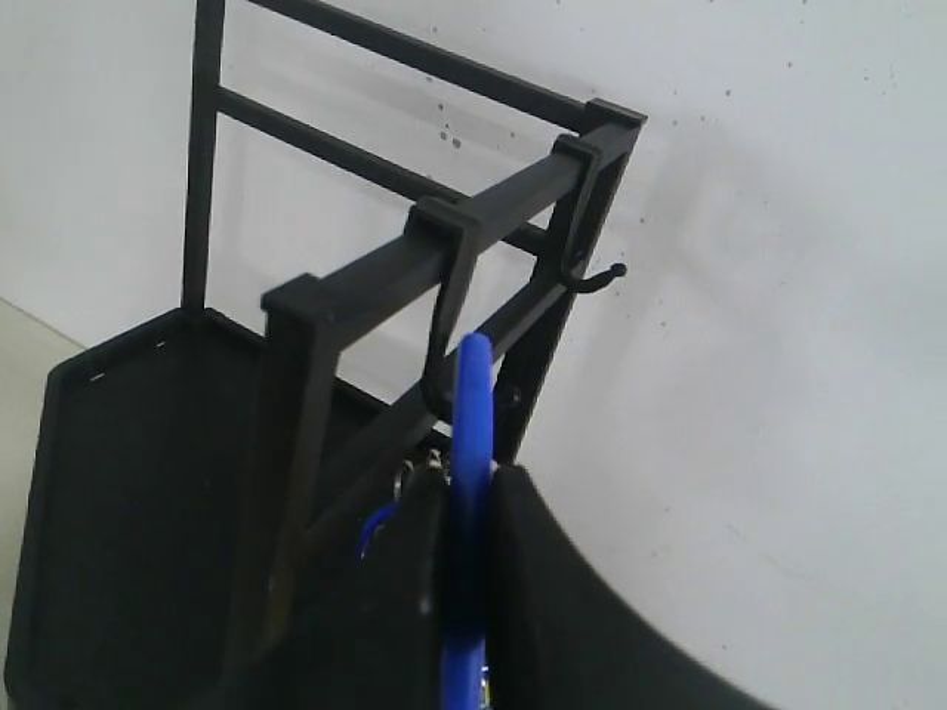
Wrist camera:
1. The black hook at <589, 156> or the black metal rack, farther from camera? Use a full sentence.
Of the pair the black hook at <589, 156> and the black metal rack, the one farther out is the black metal rack.
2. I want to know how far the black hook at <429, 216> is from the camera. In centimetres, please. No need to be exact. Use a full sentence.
The z-distance from the camera to the black hook at <429, 216> is 16 cm.
